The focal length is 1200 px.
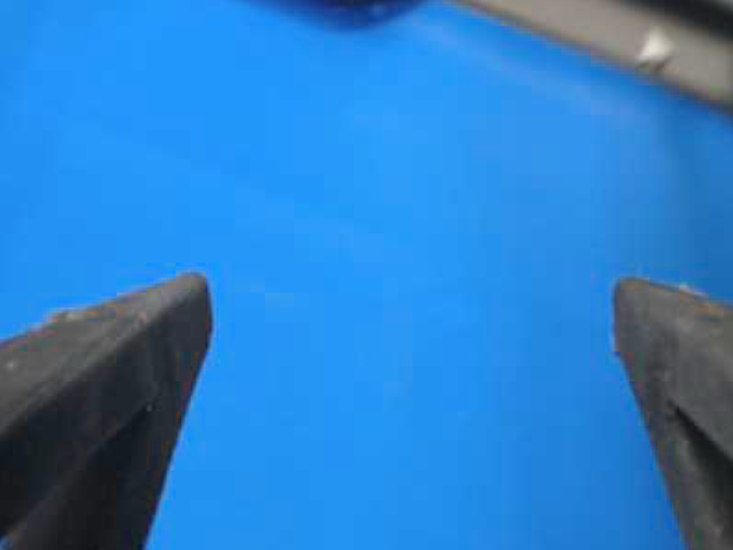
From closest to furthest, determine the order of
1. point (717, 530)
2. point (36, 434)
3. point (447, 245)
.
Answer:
point (36, 434) < point (717, 530) < point (447, 245)

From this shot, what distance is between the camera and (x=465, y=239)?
0.62 metres

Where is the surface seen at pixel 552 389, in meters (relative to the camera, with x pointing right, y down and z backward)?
(0.088, 0.054, -0.568)

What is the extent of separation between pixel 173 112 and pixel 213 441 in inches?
7.65

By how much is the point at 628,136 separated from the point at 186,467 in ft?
1.30

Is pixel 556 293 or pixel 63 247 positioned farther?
pixel 556 293

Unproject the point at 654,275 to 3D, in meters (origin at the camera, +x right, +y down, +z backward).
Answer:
(0.158, 0.000, -0.655)

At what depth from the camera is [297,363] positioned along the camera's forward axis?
1.691 feet

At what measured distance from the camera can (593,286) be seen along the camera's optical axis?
629mm

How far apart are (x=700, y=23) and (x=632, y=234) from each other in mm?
289

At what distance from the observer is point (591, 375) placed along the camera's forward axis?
0.58 meters

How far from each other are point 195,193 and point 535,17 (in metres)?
0.32

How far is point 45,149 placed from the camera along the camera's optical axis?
540mm

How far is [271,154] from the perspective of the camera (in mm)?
604

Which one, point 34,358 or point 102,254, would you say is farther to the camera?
point 102,254

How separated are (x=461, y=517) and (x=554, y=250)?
0.624 ft

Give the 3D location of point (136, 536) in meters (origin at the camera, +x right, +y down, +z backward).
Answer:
(-0.024, 0.028, -0.129)

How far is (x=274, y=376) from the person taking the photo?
50.5cm

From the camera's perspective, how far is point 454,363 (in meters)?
0.55

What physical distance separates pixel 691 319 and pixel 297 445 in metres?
0.37

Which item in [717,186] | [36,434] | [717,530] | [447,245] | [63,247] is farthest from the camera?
[717,186]

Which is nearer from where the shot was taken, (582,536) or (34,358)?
(34,358)

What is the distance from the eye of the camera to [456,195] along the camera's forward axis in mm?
637
